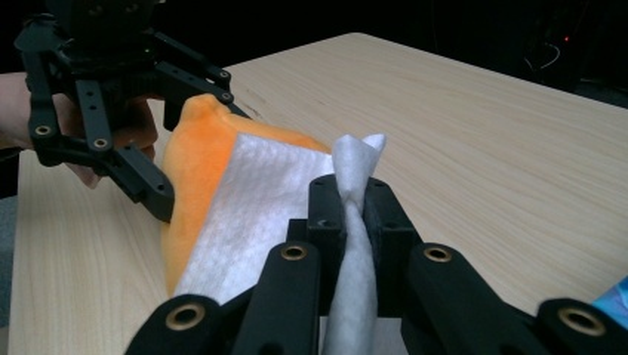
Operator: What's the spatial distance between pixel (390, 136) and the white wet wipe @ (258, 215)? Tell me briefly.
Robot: Looks like 26.7 cm.
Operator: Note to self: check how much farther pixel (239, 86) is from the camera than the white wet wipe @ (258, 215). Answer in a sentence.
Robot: Depth difference is 37.4 cm.
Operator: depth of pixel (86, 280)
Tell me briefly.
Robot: About 23.5 cm from the camera.
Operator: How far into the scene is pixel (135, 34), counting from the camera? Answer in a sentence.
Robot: I'd estimate 19.4 cm.
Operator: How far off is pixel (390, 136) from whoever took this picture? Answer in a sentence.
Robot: It's about 36.0 cm away.
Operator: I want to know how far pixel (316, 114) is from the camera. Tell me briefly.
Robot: Roughly 41.0 cm from the viewpoint.
